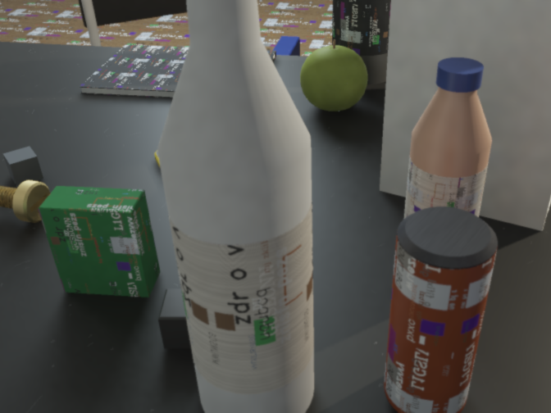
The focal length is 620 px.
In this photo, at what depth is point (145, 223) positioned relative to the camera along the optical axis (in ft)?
1.563

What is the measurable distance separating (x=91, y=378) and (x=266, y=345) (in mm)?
155

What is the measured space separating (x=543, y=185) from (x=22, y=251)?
0.454m

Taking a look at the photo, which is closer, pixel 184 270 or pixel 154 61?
pixel 184 270

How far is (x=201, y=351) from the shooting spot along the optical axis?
0.356 m

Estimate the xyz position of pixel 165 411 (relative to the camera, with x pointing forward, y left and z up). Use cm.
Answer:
(40.2, 7.1, -13.3)

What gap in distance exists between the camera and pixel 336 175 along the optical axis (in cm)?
63.2

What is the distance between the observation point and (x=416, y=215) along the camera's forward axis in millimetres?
339

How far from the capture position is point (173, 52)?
3.017ft

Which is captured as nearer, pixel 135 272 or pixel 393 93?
pixel 135 272

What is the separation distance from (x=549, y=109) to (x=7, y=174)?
0.533 metres

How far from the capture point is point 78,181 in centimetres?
64.4

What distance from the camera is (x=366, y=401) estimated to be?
1.312 ft

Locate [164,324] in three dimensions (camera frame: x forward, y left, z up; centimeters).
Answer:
(43.2, 7.7, -8.2)

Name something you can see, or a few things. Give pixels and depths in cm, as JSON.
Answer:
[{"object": "can", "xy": [437, 308], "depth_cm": 32.4}, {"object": "bolt", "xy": [20, 199], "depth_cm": 56.2}, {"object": "cube", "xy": [23, 165], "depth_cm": 63.3}]

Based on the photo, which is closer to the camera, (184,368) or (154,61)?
(184,368)

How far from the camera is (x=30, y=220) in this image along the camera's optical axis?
57.3 cm

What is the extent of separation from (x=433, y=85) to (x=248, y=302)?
29.3cm
